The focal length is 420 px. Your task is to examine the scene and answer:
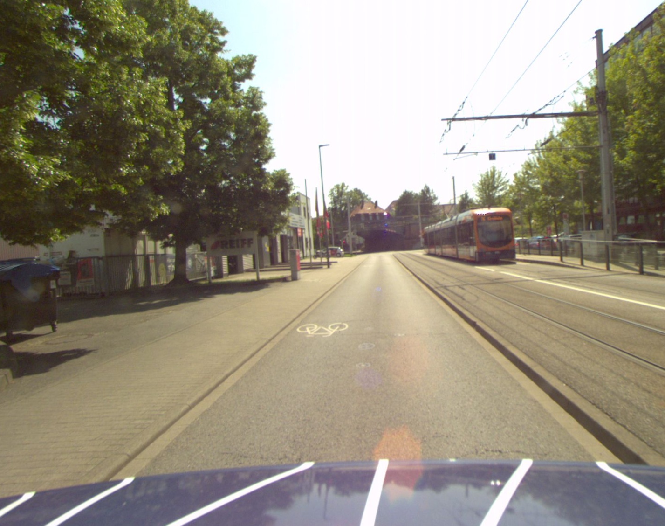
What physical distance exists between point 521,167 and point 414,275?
70.4ft

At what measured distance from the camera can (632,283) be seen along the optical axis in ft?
37.3

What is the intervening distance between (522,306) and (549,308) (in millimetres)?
818

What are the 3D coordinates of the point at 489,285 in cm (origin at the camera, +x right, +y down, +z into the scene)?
(544, 75, 1392)

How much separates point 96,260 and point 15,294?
8320 mm

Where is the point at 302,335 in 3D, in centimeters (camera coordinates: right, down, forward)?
(-51, 139, 845)

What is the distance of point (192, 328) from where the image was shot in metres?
9.39

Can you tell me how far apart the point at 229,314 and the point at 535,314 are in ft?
23.8

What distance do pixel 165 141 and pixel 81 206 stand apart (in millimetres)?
1874

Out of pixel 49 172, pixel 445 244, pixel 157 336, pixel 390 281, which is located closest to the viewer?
pixel 49 172

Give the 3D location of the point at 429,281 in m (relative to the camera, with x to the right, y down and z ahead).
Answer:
(4.02, 0.76, 16.81)

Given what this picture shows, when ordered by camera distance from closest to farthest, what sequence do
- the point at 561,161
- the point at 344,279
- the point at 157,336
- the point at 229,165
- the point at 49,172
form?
the point at 49,172 < the point at 157,336 < the point at 229,165 < the point at 344,279 < the point at 561,161

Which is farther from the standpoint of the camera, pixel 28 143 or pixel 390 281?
pixel 390 281

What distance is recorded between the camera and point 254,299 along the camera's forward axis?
1410 centimetres

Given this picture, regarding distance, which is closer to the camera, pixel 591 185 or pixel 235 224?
pixel 235 224

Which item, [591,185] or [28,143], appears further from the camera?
[591,185]

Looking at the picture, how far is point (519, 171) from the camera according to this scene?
37554 mm

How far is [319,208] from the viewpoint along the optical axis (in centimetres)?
3737

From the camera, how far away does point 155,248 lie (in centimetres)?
2116

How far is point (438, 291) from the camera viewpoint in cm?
1329

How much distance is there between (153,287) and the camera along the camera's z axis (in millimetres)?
20285

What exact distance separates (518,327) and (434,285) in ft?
27.6

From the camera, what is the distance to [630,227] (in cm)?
3099
